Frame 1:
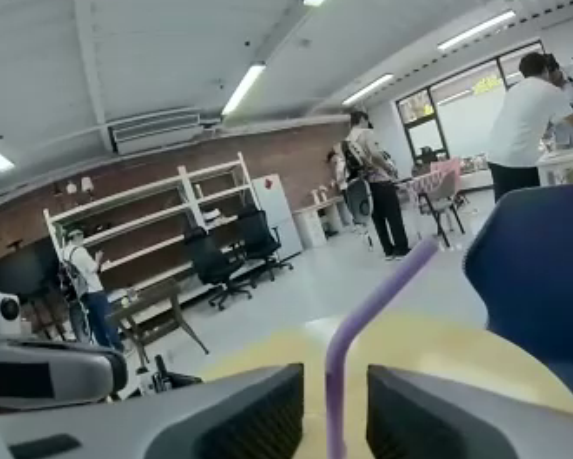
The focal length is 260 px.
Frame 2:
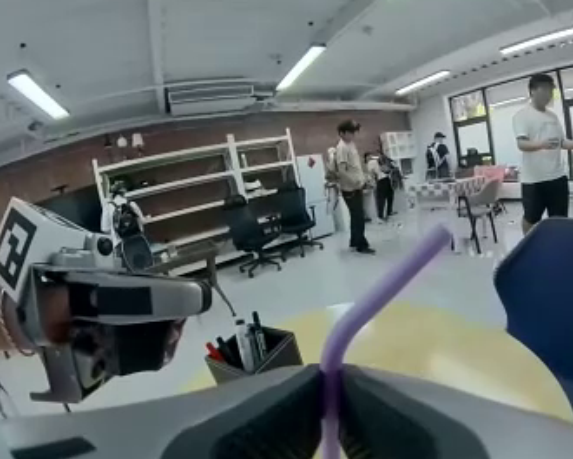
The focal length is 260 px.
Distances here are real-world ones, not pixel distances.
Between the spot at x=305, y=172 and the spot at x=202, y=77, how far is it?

2.28 m

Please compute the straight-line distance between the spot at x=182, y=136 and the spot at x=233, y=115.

0.96 m

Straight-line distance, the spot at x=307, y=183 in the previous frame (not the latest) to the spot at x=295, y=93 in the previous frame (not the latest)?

1.81 m

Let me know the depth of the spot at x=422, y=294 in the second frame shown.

1.95 m

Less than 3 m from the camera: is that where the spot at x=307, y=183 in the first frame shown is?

No

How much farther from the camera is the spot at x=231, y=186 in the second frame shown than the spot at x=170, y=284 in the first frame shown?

2.31 m

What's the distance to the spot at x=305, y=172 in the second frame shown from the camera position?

4.63 m

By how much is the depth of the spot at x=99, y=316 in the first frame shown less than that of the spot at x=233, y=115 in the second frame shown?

1.88 m

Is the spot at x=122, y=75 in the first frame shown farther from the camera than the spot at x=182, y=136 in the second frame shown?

No

